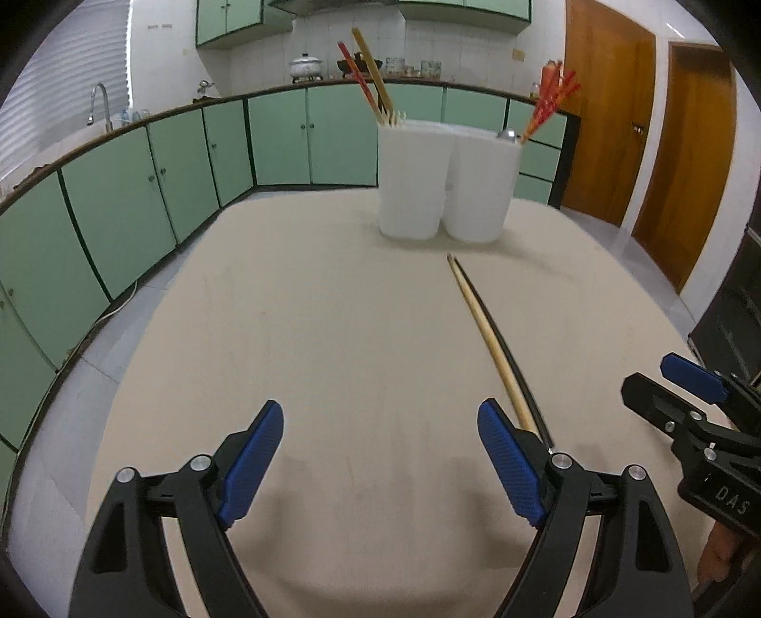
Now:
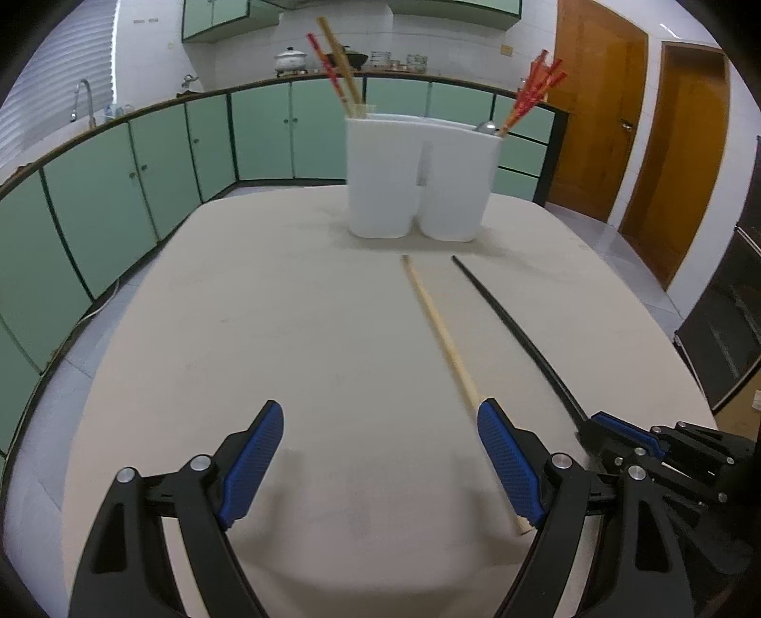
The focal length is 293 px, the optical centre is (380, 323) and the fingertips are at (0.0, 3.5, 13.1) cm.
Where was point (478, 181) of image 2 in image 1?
[501, 186]
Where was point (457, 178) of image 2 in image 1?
[483, 183]
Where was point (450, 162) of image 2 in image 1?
[476, 168]
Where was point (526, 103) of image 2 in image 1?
[545, 111]
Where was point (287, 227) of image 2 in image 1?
[321, 228]
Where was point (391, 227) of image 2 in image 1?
[420, 229]
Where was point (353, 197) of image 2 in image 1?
[384, 200]
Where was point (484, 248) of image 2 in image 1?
[506, 249]
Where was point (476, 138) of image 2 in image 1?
[501, 146]
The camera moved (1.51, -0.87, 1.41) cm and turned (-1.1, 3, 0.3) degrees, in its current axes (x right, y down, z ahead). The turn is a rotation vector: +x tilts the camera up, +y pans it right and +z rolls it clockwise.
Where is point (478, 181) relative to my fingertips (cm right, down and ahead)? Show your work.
Match in image 1: (501, 186)
Lens distortion: too large to triangulate
Depth ≈ 24.4 cm
Right of the camera ≈ 9.3 cm
Down from the camera ≈ -13.5 cm
From the fingertips = (right, down, depth) − fingertips = (9.3, -13.5, 24.4) − (0.0, 3.5, 13.1) = (9.3, -17.0, 11.3) cm
Between the fingers? no
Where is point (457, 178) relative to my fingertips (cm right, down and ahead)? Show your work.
Match in image 1: (483, 183)
Lens distortion: too large to triangulate
Depth ≈ 24.3 cm
Right of the camera ≈ 7.2 cm
Down from the camera ≈ -13.6 cm
From the fingertips = (right, down, depth) − fingertips = (7.2, -13.6, 24.3) − (0.0, 3.5, 13.1) = (7.2, -17.1, 11.2) cm
Between the fingers? no
